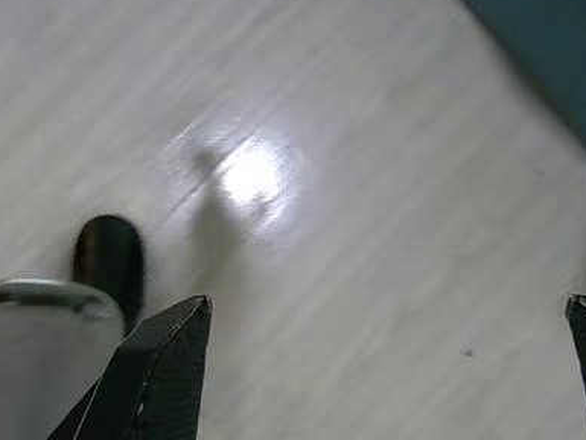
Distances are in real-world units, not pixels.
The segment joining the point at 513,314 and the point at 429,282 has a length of 11.6 cm.
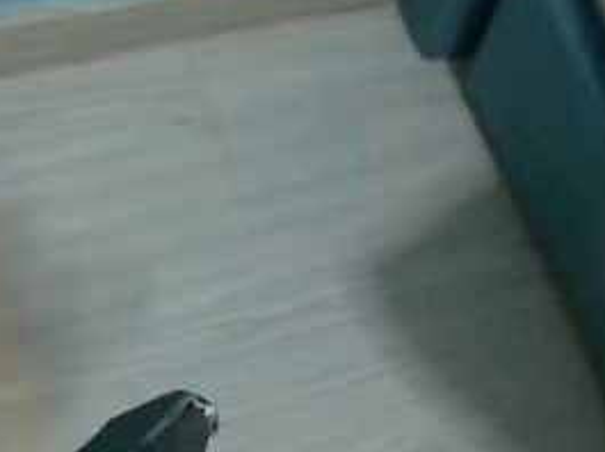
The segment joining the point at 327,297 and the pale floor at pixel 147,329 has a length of 15.8 cm.
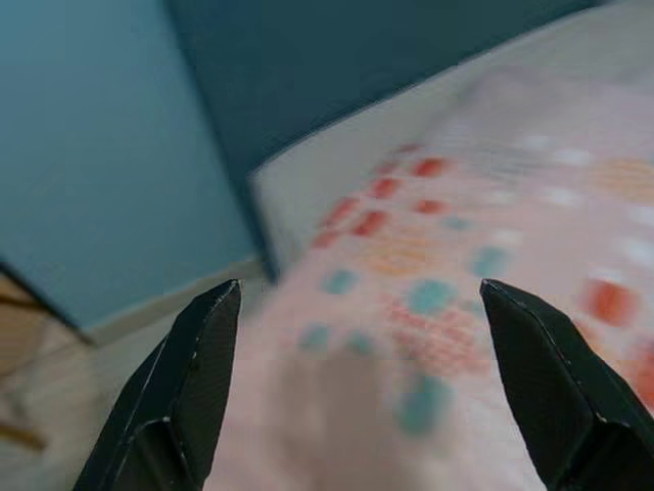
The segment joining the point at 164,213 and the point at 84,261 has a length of 18.9 cm.
